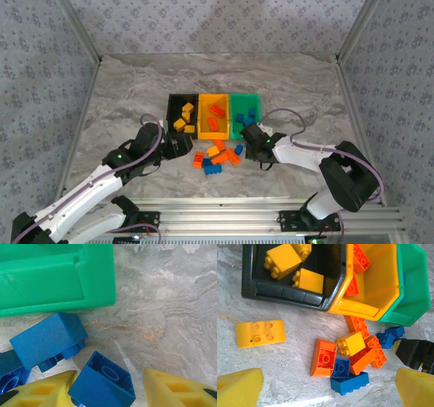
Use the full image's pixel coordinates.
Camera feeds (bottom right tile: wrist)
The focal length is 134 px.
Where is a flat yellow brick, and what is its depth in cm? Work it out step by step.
Location: (260, 333)
Endpoints: (259, 321), (261, 345)
Size in pixels = √((261 - 259)² + (345 - 321)²) = 24 px
Physical size ≈ 3.1 cm
Depth = focal length · physical size / size in pixels = 134 · 3.1 / 24 = 17.3 cm
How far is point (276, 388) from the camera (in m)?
0.19
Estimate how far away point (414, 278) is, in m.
0.33
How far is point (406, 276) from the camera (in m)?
0.34
